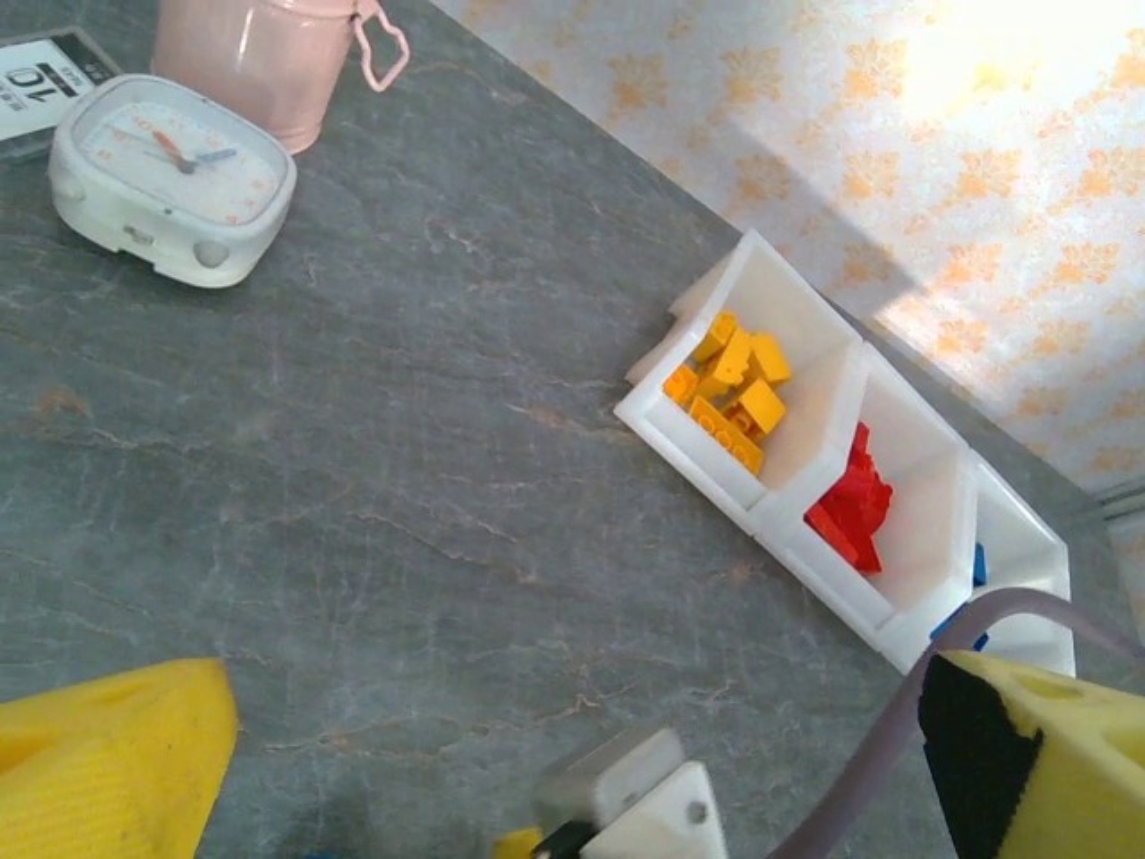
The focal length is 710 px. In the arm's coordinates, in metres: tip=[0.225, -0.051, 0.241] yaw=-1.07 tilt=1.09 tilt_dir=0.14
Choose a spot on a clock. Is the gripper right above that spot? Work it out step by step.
Clock: pixel (161, 174)
Where the gripper would land: (234, 787)
Offset right in the picture ≈ -0.091 m
Offset up in the picture ≈ 0.244 m
Picture right, in the arm's axes = (cos(yaw), sin(yaw)) = (cos(-1.07), sin(-1.07)) = (0.480, -0.877)
Picture up, in the arm's axes = (-sin(yaw), cos(yaw)) = (0.877, 0.480)
Move = offset right * picture right + offset up * picture up = -0.091 * (0.480, -0.877) + 0.244 * (0.877, 0.480) = (0.170, 0.197) m
Goal = tip + move = (0.225, -0.051) + (0.170, 0.197) = (0.395, 0.146) m
Distance to move = sqrt(0.170^2 + 0.197^2) = 0.260 m
Lined up (within 0.02 m)? 0.260 >= 0.02, so no
